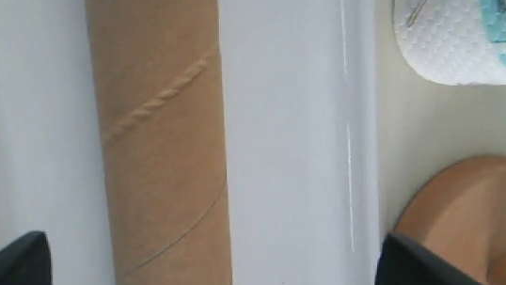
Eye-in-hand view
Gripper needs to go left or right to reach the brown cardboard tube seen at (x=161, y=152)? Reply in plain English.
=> From the hand's current position, the brown cardboard tube seen at (x=161, y=152) is to the left.
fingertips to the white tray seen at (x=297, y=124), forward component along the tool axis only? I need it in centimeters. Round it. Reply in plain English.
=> Along where the gripper points, the separation between its tips and the white tray seen at (x=297, y=124) is 13 centimeters.
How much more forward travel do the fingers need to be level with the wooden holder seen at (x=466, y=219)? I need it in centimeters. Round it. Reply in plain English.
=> Looking down the gripper's axis, the fingertips are behind the wooden holder seen at (x=466, y=219) by 12 centimeters.
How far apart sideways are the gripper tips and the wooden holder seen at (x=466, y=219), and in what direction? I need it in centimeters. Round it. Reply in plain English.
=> Taken left-right from the claw, the wooden holder seen at (x=466, y=219) is located 13 centimeters to the right.
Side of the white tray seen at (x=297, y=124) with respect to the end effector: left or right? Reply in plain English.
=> Relative to the end effector, the white tray seen at (x=297, y=124) falls on the right.
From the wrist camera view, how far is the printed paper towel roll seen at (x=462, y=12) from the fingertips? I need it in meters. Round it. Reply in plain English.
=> Right now, the printed paper towel roll seen at (x=462, y=12) is 0.15 meters from the gripper tips.
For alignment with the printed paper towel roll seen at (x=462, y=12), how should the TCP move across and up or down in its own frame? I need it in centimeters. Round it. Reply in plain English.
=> To line the gripper up with the printed paper towel roll seen at (x=462, y=12) in its own frame, it should move 10 centimeters to the right and 5 centimeters up.
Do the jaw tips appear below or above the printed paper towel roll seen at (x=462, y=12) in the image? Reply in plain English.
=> In the image, the jaw tips are below the printed paper towel roll seen at (x=462, y=12).
